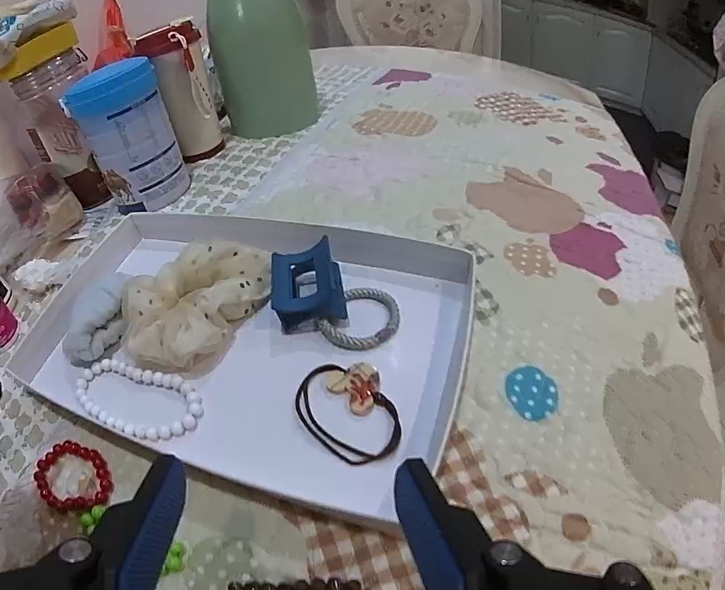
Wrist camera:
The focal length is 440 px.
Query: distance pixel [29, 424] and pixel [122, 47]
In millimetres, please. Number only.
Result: 604
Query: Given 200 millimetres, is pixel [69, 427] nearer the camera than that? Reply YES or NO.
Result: NO
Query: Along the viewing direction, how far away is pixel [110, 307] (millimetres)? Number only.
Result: 303
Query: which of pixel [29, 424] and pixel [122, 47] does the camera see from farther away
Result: pixel [122, 47]
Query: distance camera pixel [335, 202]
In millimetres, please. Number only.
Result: 434
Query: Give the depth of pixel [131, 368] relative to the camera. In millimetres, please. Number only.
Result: 287
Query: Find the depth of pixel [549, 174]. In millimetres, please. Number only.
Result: 467
